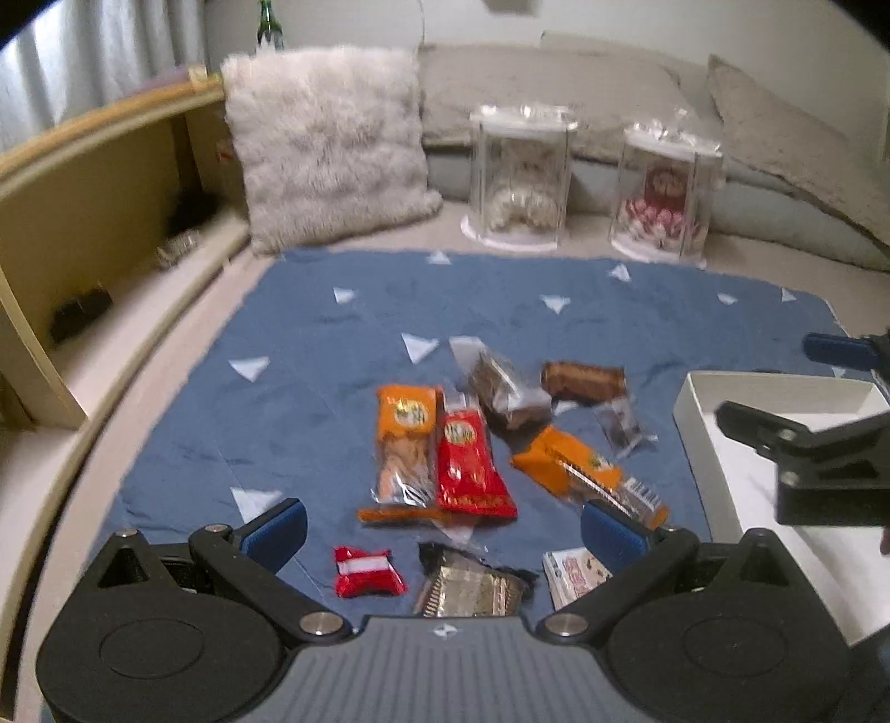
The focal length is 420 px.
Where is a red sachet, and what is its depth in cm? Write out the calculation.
Location: (470, 472)
Endpoints: (436, 474), (492, 454)
Apparent size = √((492 - 436)² + (474 - 454)²) = 59 px
Physical size ≈ 4.5 cm
Distance = focal length × physical size / apparent size = 420 × 4.5 / 59 = 32.0 cm
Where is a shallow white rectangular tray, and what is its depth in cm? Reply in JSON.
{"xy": [724, 479], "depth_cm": 26.1}
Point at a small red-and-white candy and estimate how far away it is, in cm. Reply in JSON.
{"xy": [366, 572], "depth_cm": 25.0}
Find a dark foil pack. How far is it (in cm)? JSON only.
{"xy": [472, 583], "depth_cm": 23.1}
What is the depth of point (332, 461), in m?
0.326
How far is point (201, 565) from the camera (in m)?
0.079
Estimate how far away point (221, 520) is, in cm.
27.5
